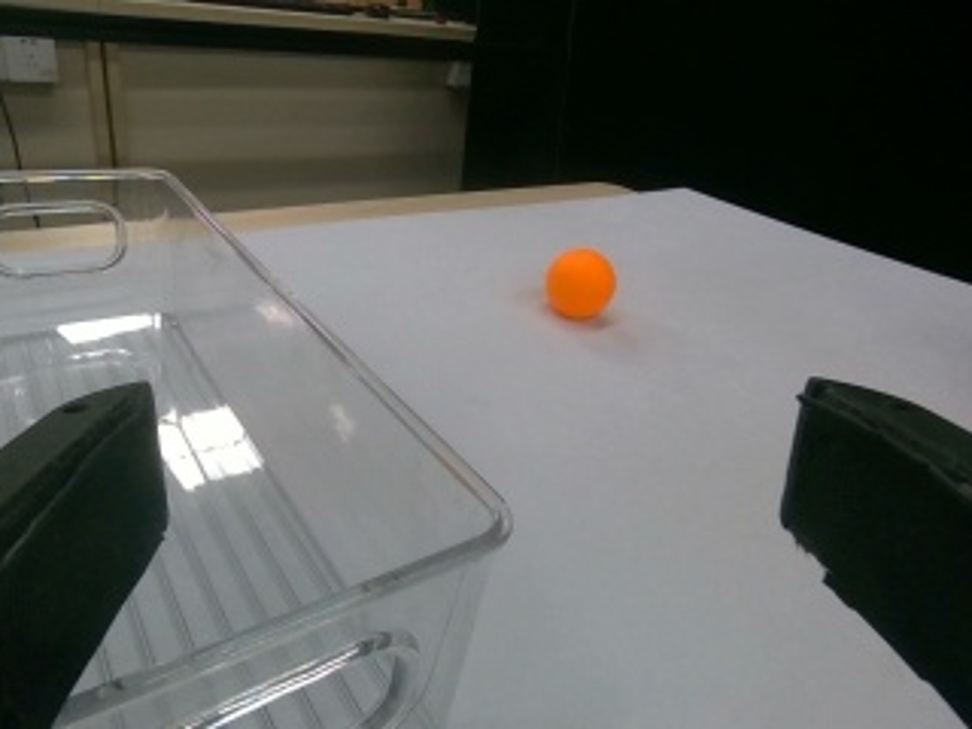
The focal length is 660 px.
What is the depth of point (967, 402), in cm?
35.2
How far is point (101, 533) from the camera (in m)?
0.07
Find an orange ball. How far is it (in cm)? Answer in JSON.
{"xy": [578, 274], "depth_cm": 37.0}
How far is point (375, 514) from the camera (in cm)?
17.4
